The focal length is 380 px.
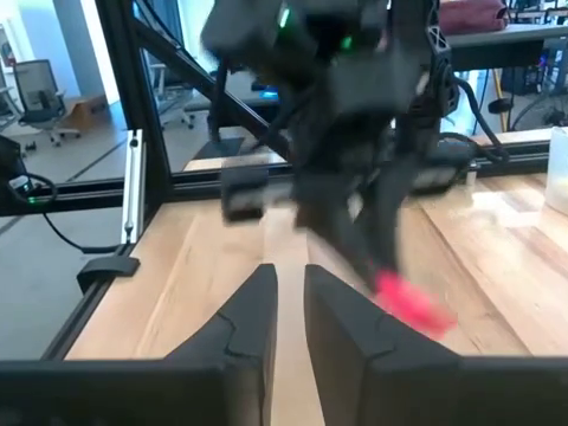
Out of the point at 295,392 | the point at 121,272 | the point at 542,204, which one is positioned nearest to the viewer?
the point at 295,392

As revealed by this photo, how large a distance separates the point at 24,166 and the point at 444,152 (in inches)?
22.23

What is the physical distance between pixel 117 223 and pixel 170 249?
0.448ft

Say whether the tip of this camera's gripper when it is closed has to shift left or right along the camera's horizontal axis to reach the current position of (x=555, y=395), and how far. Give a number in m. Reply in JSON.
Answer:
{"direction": "right", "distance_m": 0.023}

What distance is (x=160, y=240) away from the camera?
0.436 metres

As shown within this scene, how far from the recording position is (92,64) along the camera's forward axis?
4407 millimetres

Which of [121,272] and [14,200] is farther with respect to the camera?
[14,200]

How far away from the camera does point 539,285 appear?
0.320 m

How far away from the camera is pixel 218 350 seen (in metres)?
0.059

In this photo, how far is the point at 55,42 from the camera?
4.131m

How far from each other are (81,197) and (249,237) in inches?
11.14

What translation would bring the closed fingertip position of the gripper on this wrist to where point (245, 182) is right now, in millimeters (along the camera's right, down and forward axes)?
(-29, -40, 151)

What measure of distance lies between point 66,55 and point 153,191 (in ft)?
15.767

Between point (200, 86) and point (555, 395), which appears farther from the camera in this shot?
point (200, 86)

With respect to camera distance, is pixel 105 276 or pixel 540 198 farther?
pixel 540 198

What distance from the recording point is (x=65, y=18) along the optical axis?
13.662 ft

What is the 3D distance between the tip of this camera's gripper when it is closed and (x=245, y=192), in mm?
160

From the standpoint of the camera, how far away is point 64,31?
13.717ft

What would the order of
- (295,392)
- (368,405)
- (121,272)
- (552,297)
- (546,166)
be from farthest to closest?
(546,166)
(121,272)
(552,297)
(295,392)
(368,405)

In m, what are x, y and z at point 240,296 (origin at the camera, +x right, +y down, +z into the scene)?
(-0.009, 0.018, 0.082)

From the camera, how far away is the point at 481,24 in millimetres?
800

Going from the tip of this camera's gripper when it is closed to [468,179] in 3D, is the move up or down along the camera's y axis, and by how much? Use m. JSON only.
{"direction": "up", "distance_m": 0.061}

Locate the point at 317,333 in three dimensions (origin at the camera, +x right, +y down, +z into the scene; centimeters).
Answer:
(0.8, 2.8, 9.0)

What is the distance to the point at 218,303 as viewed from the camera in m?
0.327

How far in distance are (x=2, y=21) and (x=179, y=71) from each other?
4.605m

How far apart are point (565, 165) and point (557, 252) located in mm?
102

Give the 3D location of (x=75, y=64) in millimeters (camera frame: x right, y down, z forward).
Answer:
(-2477, -1761, 4350)
